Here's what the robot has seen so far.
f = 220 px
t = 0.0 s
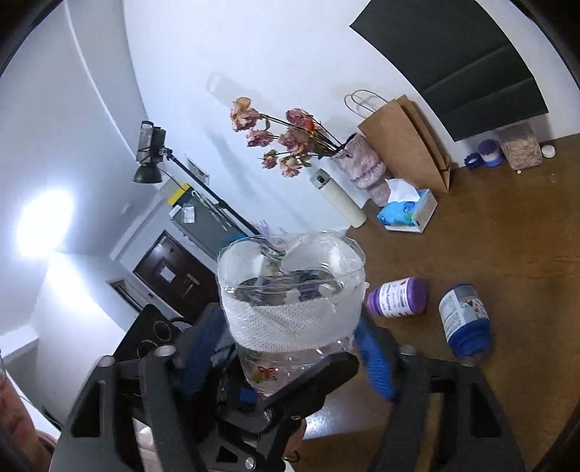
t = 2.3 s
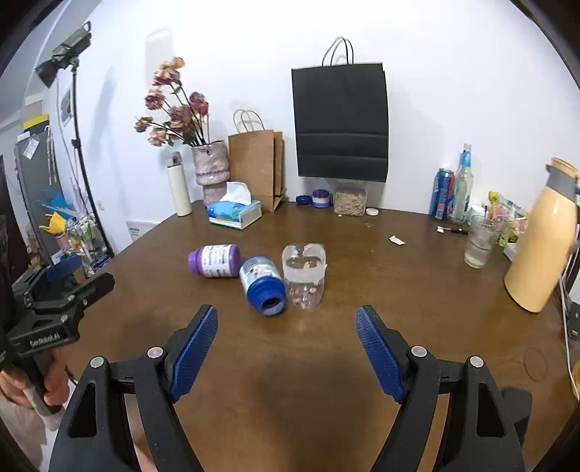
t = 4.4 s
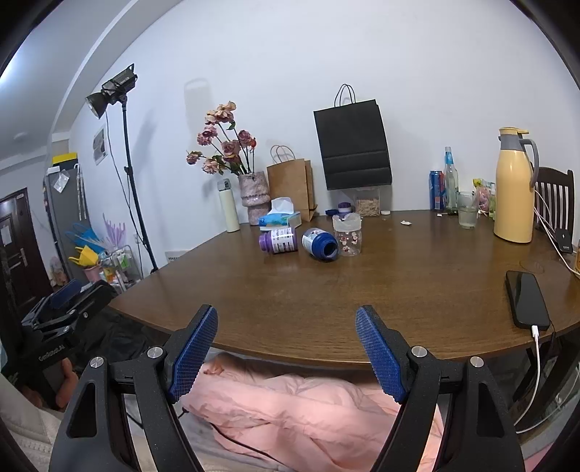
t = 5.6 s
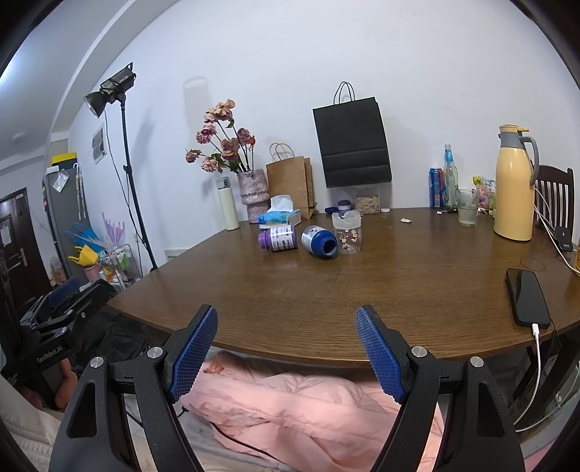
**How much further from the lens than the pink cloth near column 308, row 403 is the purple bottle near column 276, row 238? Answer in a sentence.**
The depth of the purple bottle near column 276, row 238 exceeds that of the pink cloth near column 308, row 403 by 359 mm.

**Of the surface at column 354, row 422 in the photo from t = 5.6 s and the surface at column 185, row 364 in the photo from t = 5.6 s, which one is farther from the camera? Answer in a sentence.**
As for the surface at column 185, row 364 in the photo from t = 5.6 s and the surface at column 354, row 422 in the photo from t = 5.6 s, the farther away is the surface at column 354, row 422 in the photo from t = 5.6 s.

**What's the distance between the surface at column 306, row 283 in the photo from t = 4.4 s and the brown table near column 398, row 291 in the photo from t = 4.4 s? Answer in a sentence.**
A straight line from the surface at column 306, row 283 in the photo from t = 4.4 s to the brown table near column 398, row 291 in the photo from t = 4.4 s would be 175 mm long.

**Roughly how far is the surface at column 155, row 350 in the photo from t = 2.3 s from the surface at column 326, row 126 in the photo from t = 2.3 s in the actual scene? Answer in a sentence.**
The vector from the surface at column 155, row 350 in the photo from t = 2.3 s to the surface at column 326, row 126 in the photo from t = 2.3 s has a length of 593 mm.

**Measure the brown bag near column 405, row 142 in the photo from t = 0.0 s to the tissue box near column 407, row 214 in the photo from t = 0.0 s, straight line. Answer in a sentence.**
Measured in 3D, the distance from the brown bag near column 405, row 142 in the photo from t = 0.0 s to the tissue box near column 407, row 214 in the photo from t = 0.0 s is 193 mm.

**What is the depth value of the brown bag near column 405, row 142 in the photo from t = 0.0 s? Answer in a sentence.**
From where the picture was taken, the brown bag near column 405, row 142 in the photo from t = 0.0 s is about 460 mm away.

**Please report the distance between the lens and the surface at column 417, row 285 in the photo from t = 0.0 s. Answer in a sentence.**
Along the camera's viewing axis, the surface at column 417, row 285 in the photo from t = 0.0 s is 307 mm out.

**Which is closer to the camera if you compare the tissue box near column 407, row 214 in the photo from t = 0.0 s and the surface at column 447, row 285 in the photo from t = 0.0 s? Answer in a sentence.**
Checking the tissue box near column 407, row 214 in the photo from t = 0.0 s against the surface at column 447, row 285 in the photo from t = 0.0 s, the one with less depth is the surface at column 447, row 285 in the photo from t = 0.0 s.

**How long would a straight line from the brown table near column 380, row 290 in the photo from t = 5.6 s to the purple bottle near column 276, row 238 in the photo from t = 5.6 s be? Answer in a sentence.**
The vector from the brown table near column 380, row 290 in the photo from t = 5.6 s to the purple bottle near column 276, row 238 in the photo from t = 5.6 s has a length of 310 mm.

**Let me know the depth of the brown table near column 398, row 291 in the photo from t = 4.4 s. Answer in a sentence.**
The estimated depth of the brown table near column 398, row 291 in the photo from t = 4.4 s from the camera is 337 mm.

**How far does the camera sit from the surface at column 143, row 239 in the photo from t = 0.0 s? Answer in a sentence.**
The estimated depth of the surface at column 143, row 239 in the photo from t = 0.0 s from the camera is 3894 mm.

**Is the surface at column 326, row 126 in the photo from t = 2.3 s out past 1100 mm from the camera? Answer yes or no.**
No

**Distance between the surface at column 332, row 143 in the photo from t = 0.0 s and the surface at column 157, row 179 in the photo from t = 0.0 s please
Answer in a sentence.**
The Euclidean distance from the surface at column 332, row 143 in the photo from t = 0.0 s to the surface at column 157, row 179 in the photo from t = 0.0 s measures 902 mm.

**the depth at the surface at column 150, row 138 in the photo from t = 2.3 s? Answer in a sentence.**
The surface at column 150, row 138 in the photo from t = 2.3 s has a depth from the camera of 589 mm.

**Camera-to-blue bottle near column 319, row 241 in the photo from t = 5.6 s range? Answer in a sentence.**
By my estimate, the blue bottle near column 319, row 241 in the photo from t = 5.6 s is 486 mm from the camera.

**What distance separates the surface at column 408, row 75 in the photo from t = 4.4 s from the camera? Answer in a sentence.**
In camera coordinates, the surface at column 408, row 75 in the photo from t = 4.4 s has a depth of 616 mm.

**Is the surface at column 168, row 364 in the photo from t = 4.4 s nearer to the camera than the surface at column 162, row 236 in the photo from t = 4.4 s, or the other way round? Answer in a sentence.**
Of the surface at column 162, row 236 in the photo from t = 4.4 s and the surface at column 168, row 364 in the photo from t = 4.4 s, the camera is closer to the surface at column 168, row 364 in the photo from t = 4.4 s.

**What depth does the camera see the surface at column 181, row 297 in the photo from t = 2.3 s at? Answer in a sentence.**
The surface at column 181, row 297 in the photo from t = 2.3 s has a depth from the camera of 392 mm.

